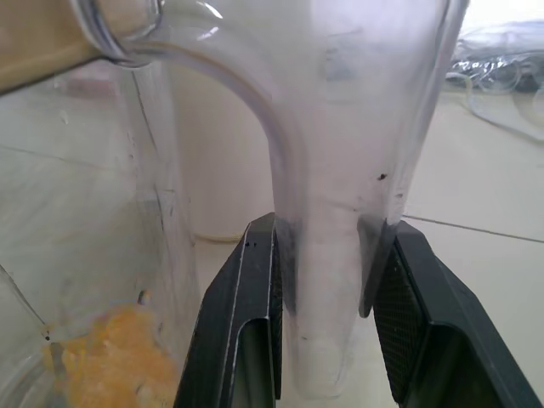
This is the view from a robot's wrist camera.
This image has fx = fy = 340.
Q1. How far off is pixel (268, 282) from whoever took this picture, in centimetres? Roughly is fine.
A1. 6

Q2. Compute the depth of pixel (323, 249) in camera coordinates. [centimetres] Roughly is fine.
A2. 8

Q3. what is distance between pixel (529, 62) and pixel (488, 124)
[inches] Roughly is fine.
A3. 6

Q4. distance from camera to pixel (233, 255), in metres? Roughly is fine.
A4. 0.07

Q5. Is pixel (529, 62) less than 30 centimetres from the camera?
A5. no

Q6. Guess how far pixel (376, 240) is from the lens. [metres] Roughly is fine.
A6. 0.08

